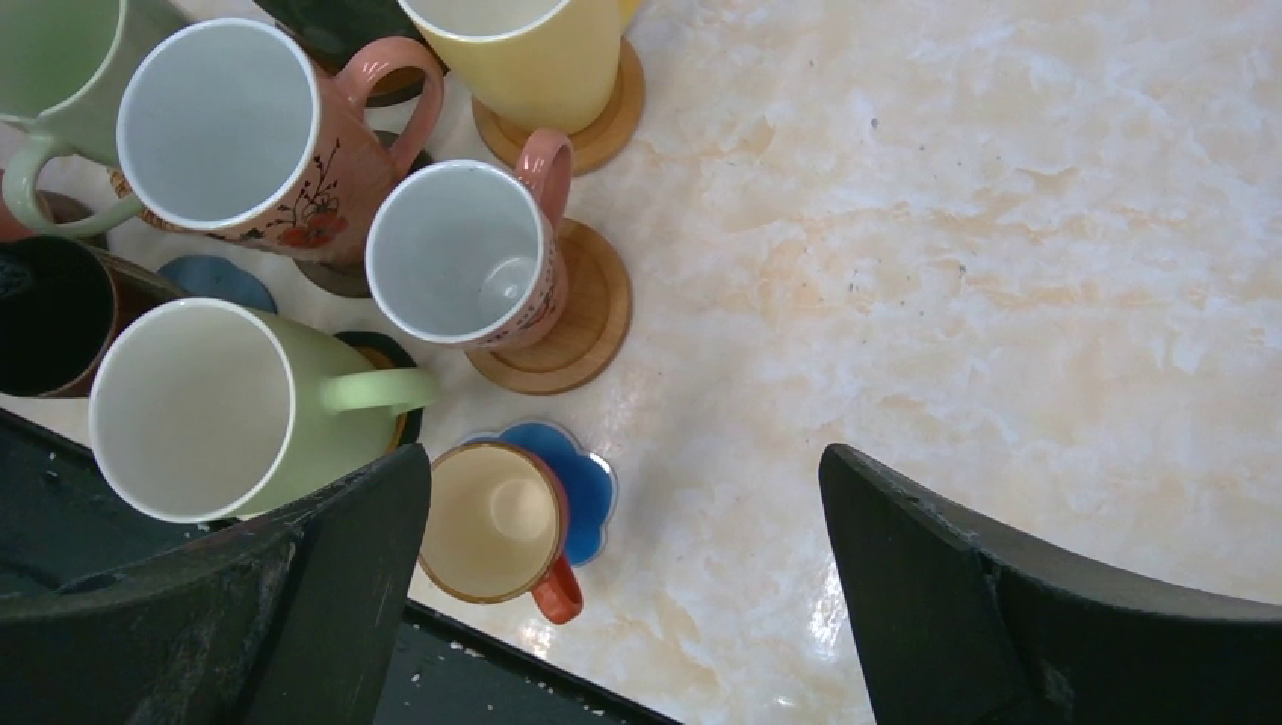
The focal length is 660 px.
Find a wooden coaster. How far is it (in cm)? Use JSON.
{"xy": [545, 369], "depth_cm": 31.9}
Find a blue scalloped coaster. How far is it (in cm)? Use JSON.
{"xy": [585, 475], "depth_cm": 31.7}
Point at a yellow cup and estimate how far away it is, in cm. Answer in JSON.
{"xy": [526, 49], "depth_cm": 23.7}
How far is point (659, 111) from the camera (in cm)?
33.4
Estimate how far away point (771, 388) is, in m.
0.31
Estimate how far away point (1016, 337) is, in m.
0.30
